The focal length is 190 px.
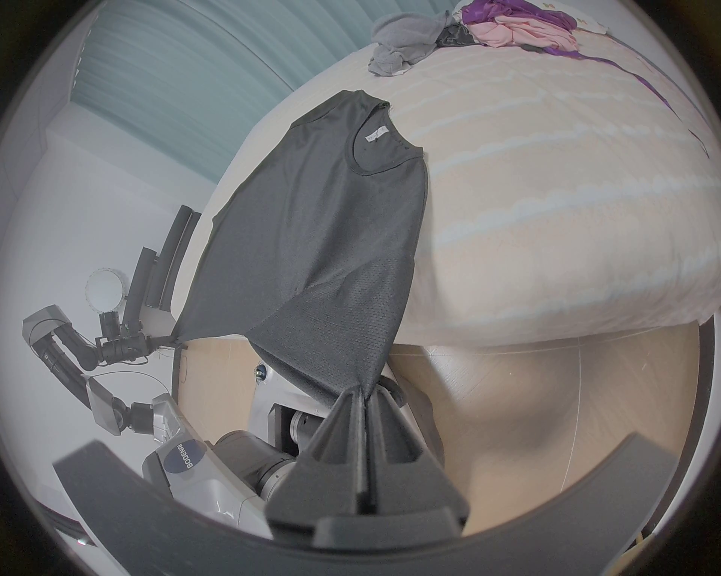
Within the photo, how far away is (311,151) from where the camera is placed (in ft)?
0.937

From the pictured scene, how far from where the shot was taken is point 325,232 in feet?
0.635

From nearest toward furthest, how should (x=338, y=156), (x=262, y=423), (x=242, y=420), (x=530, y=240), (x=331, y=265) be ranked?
(x=530, y=240) < (x=331, y=265) < (x=338, y=156) < (x=262, y=423) < (x=242, y=420)

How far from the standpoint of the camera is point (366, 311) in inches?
4.78

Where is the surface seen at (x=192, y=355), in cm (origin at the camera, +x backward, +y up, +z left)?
(-155.9, -70.7, 173.6)

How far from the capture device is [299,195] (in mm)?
258

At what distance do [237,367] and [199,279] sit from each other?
83.9 cm

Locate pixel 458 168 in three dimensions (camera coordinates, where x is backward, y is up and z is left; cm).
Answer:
(-14.8, 10.8, -9.0)

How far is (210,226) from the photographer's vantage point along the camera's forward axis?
0.584 m

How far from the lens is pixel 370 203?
0.596 feet

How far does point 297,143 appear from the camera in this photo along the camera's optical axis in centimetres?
33.2

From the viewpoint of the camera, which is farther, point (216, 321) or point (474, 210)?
point (216, 321)

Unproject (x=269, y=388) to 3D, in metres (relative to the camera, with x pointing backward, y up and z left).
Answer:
(-0.418, -0.247, 0.222)

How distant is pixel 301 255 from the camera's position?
21.1cm

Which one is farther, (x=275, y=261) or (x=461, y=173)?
(x=275, y=261)

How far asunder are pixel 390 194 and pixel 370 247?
5.8 cm

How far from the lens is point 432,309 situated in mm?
144

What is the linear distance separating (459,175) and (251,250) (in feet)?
1.032

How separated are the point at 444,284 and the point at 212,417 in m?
1.791

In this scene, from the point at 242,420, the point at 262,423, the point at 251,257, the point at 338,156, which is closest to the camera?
the point at 338,156

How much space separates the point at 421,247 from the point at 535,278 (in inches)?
3.39

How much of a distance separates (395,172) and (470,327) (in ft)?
0.517

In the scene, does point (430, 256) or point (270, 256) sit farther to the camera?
point (270, 256)
